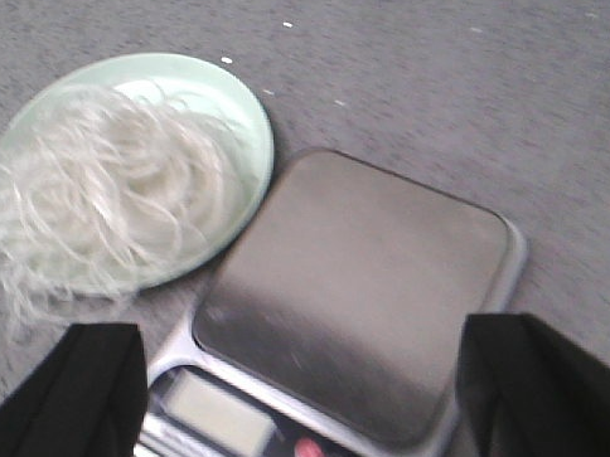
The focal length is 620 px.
1. Distance, the spot at pixel [178, 63] to the spot at pixel [308, 246] (cm)?
around 18.7cm
2. Distance, the spot at pixel [548, 242] to the spot at pixel [508, 266] (cm)?
around 5.8cm
3. Distance, the spot at pixel [226, 339] to the spot at pixel [214, 59] (cm)?
around 23.8cm
4. Camera-to-spot at pixel [308, 246] range (cm)?
around 34.7cm
5. camera to the spot at pixel [178, 63] distance pls
I need it in cm.
around 44.4cm
6. Tell me how far into the scene the spot at pixel [548, 242] sits, measured from the camera. I need it in cm.
around 38.2cm
7. What's the z-distance of the spot at pixel [508, 266] from the camera (cm)?
around 33.9cm
8. distance camera the spot at pixel [61, 168]
I need it in cm.
around 34.4cm
